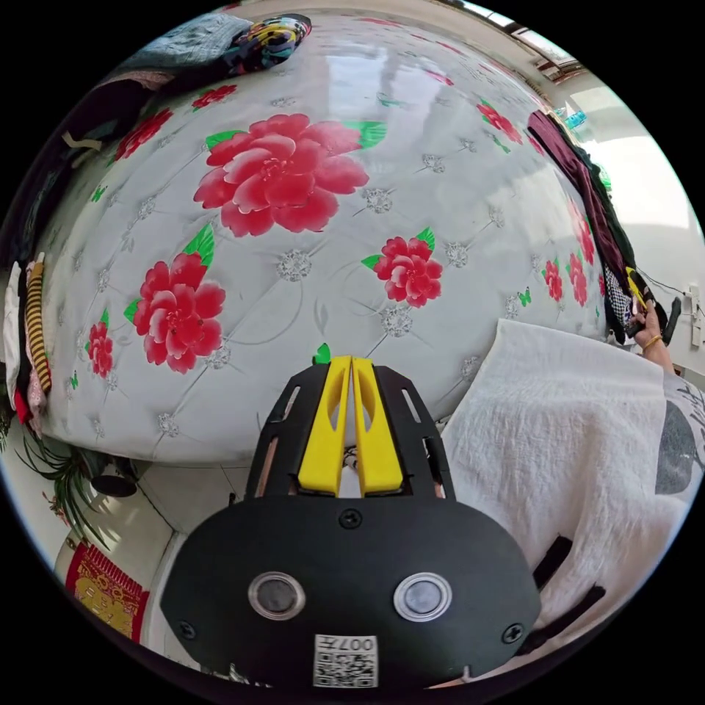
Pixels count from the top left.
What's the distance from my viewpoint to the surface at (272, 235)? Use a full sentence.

In this image, the depth of the surface at (272, 235) is roughly 0.189 m.

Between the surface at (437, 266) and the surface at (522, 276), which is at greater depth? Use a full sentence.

Of the surface at (437, 266) and the surface at (522, 276), the camera is farther from the surface at (522, 276).

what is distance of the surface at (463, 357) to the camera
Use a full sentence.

The distance between the lens and the surface at (463, 357) is 0.252 m.

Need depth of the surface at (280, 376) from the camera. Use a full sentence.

From the viewpoint of this photo, the surface at (280, 376) is 0.212 m away.

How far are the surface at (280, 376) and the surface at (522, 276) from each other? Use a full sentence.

The vector from the surface at (280, 376) to the surface at (522, 276) has a length of 0.395 m.

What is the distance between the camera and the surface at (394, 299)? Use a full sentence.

The camera is separated from the surface at (394, 299) by 0.223 m.

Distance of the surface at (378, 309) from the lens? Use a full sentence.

Seen from the camera, the surface at (378, 309) lies at a depth of 0.221 m.

